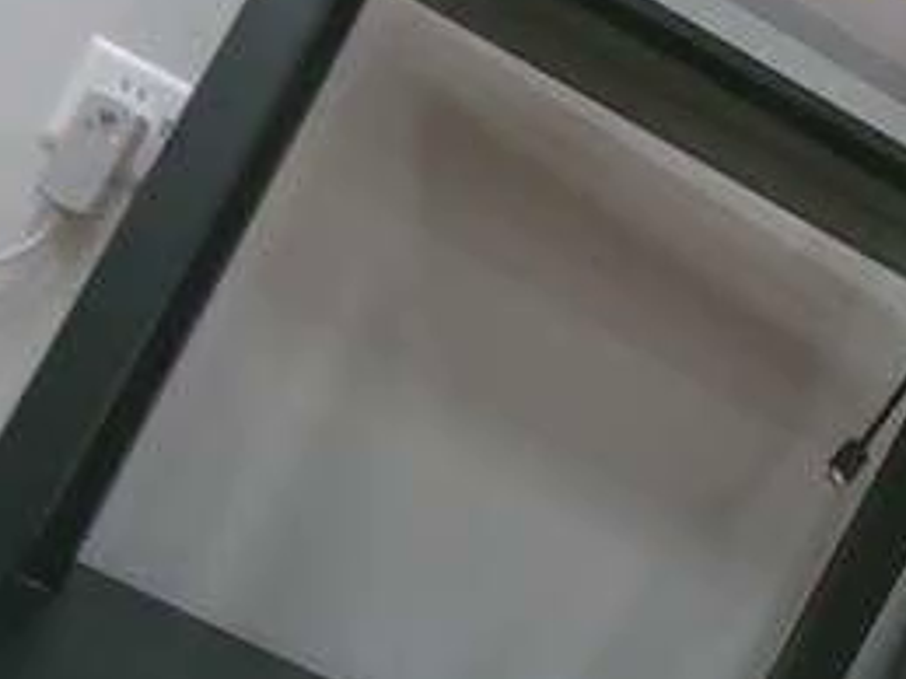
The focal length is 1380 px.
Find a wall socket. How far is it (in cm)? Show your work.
Pixel: (120, 106)
Endpoints: (66, 211), (141, 60)
Span in the image = √((141 - 66)² + (211 - 60)²) = 169 px
Real span ≈ 12.2 cm
Distance = focal length · real span / span in the image = 1380 · 12.2 / 169 = 99.6 cm
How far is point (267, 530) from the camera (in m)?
1.042
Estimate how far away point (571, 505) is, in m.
1.082
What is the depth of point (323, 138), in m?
1.013
